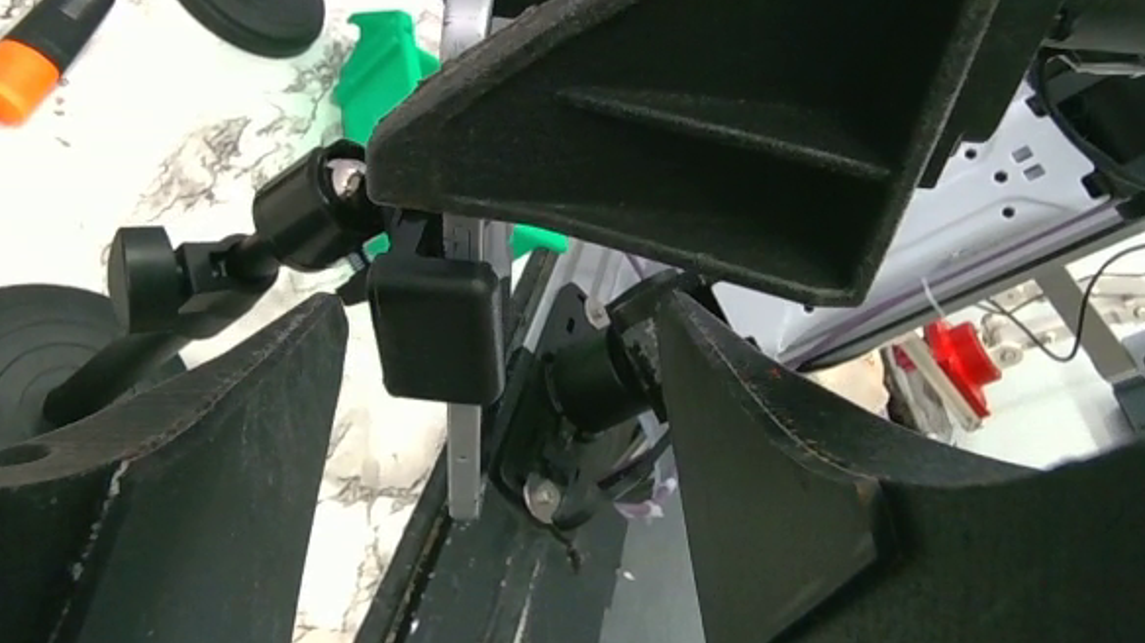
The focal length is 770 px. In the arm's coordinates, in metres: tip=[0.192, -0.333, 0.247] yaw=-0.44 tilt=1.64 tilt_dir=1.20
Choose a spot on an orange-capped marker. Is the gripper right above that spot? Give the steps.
Orange-capped marker: pixel (8, 85)
Going straight down, the gripper lands at: (501, 310)
Error right in the picture ~ -0.106 m
Error up in the picture ~ 0.182 m
Picture right, in the arm's axes = (cos(yaw), sin(yaw)) = (cos(-0.44), sin(-0.44)) = (0.905, -0.426)
Picture up, in the arm's axes = (-sin(yaw), cos(yaw)) = (0.426, 0.905)
Move = error right * picture right + error up * picture up = -0.106 * (0.905, -0.426) + 0.182 * (0.426, 0.905) = (-0.018, 0.210) m
New position = tip + move = (0.192, -0.333) + (-0.018, 0.210) = (0.174, -0.123) m
Length of the move = sqrt((-0.018)**2 + 0.210**2) = 0.211 m
Lined up (within 0.02 m)? 0.211 >= 0.02, so no
